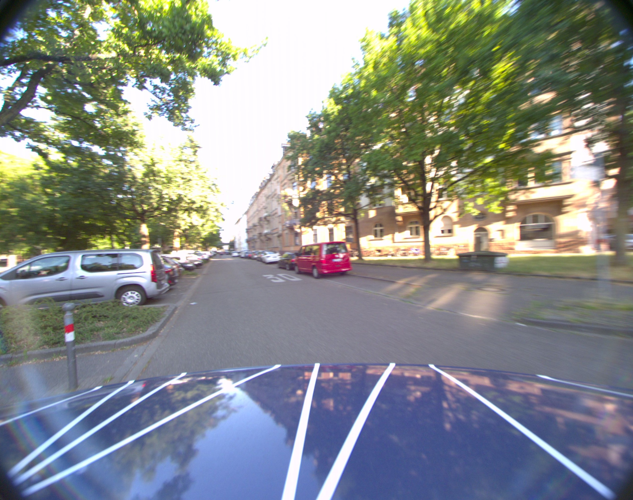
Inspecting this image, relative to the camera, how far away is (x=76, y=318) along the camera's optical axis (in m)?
4.81

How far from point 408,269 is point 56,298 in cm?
1419

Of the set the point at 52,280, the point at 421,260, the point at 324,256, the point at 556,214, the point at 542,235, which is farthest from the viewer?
the point at 542,235

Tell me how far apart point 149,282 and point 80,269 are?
63.9 inches

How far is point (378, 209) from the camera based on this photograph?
2569 centimetres

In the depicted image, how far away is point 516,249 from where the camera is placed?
64.3 feet

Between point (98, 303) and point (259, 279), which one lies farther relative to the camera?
point (259, 279)

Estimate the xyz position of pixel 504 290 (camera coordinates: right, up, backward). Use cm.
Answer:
(581, -117, -693)

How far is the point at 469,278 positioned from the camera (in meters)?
9.08

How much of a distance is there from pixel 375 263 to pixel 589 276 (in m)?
10.2

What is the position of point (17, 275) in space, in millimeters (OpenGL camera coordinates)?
(-7585, -569, -5617)

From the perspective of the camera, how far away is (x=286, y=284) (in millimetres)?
10855

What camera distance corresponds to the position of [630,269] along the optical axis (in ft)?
27.6

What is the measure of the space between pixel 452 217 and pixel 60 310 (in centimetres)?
2613

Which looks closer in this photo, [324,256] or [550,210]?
[324,256]

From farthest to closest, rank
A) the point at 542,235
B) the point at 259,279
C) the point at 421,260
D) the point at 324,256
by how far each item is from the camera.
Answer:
the point at 542,235
the point at 421,260
the point at 259,279
the point at 324,256

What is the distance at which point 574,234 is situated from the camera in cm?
1773

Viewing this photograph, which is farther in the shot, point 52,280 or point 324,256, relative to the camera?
point 324,256

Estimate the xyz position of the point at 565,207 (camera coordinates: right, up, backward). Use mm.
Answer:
(19654, 3519, -17595)

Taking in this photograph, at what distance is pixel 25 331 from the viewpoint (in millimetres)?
3975

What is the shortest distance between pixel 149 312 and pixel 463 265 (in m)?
12.0

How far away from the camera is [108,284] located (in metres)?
6.29

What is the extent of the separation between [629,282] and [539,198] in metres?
16.0
